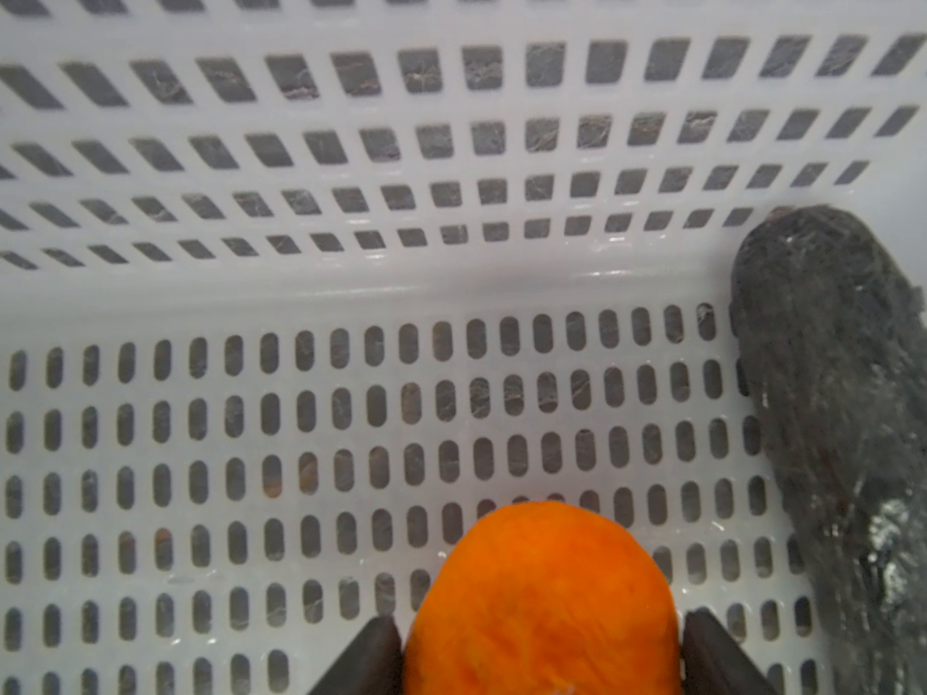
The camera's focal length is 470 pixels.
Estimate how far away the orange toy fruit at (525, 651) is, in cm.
8.3
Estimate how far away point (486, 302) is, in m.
0.129
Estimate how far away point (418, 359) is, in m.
0.128
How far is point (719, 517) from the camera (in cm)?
12.8
